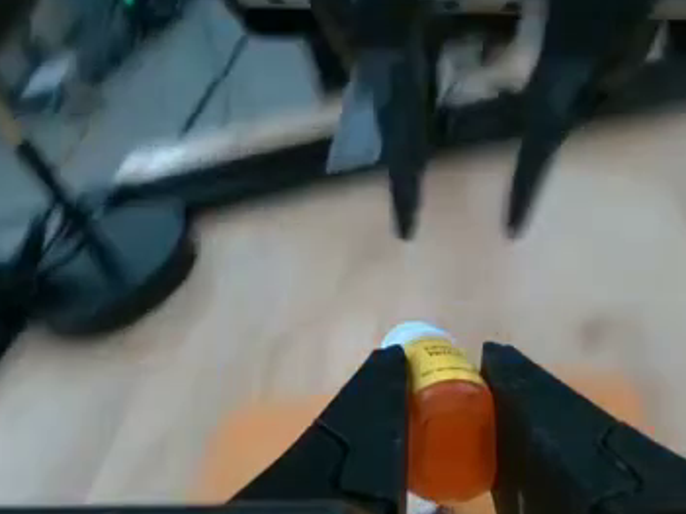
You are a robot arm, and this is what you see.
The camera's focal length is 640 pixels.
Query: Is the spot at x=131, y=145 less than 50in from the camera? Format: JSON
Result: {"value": false}
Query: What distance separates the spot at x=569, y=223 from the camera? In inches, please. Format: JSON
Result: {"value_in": 16}
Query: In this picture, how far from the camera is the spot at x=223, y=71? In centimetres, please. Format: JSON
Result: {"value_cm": 349}
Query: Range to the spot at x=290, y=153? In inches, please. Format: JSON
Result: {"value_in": 24}
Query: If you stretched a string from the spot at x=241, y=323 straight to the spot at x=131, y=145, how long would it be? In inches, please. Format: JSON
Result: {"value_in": 114}
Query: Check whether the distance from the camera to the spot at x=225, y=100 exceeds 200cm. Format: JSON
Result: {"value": true}
